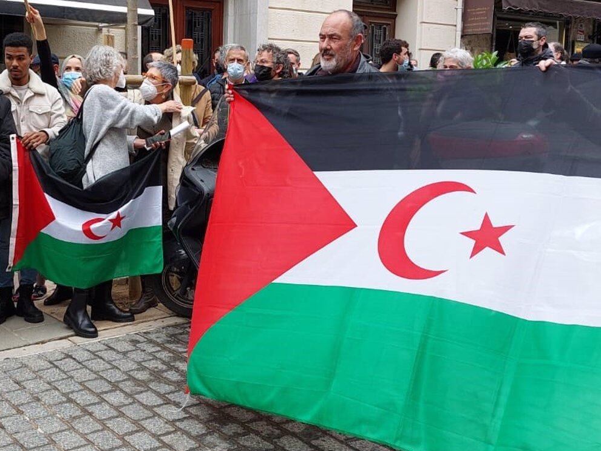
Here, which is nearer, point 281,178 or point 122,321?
point 281,178

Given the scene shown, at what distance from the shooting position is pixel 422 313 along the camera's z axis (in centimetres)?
325

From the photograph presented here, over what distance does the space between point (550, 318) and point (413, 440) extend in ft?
2.30

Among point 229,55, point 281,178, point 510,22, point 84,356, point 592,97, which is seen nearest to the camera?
point 592,97

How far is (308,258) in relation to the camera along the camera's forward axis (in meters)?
3.59

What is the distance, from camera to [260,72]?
6610 mm

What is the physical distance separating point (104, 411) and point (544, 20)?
14565 millimetres

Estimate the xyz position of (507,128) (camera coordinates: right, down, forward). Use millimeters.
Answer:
(796, -379, 3246)

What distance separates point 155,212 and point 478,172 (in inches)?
109

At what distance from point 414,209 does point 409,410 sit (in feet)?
2.63

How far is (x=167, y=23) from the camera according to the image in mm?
12113

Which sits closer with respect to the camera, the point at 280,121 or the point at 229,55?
the point at 280,121

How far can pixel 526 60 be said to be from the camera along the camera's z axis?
5699 mm

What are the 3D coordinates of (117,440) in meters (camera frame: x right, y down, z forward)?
(-0.85, 1.00, 3.67)

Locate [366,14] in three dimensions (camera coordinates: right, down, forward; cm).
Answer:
(113, -367, 1406)

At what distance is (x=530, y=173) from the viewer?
10.3 ft

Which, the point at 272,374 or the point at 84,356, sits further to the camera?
the point at 84,356

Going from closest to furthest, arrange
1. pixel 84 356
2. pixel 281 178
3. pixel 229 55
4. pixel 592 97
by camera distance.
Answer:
pixel 592 97 → pixel 281 178 → pixel 84 356 → pixel 229 55

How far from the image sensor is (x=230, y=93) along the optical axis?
405cm

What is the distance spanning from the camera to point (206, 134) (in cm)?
538

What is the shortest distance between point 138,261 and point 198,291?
1663 millimetres

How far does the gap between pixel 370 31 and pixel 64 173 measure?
9744 mm

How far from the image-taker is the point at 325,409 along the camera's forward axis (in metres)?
3.42
